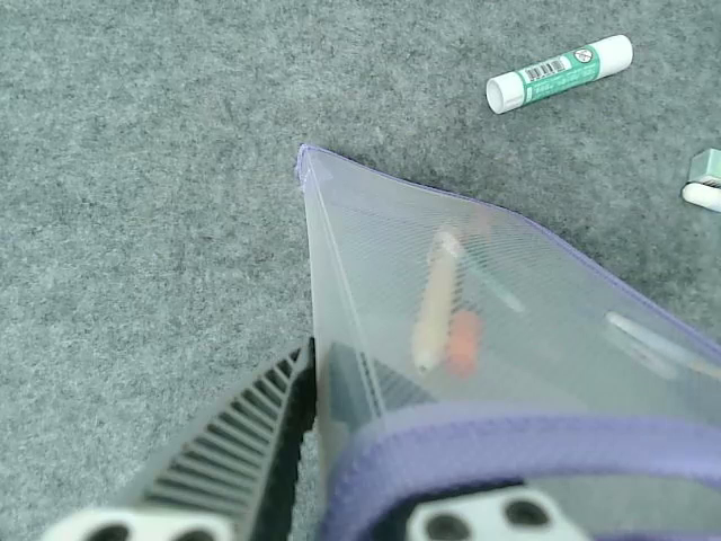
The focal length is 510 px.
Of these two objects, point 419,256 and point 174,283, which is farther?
point 174,283

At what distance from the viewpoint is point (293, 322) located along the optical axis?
0.272 meters

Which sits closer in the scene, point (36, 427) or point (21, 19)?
point (36, 427)

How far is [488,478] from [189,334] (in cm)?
21.3

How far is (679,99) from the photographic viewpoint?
0.993 feet

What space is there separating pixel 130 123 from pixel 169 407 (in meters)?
0.156

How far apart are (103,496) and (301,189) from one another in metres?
0.186

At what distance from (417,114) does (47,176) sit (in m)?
0.206

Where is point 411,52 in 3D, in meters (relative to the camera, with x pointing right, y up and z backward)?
(0.031, 0.128, -0.299)

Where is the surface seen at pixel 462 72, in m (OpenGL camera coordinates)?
(0.061, 0.116, -0.299)

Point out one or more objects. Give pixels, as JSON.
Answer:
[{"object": "pencil", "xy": [438, 298]}, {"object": "pouch", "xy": [473, 317]}]

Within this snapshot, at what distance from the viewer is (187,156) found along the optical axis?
282mm

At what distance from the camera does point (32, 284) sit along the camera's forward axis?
0.268 metres

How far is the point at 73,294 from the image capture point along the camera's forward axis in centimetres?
26.8

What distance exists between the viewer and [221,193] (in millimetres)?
280

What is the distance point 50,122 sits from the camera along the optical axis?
0.921 feet

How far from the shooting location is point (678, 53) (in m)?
0.307

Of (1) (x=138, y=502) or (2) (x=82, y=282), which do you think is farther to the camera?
(2) (x=82, y=282)
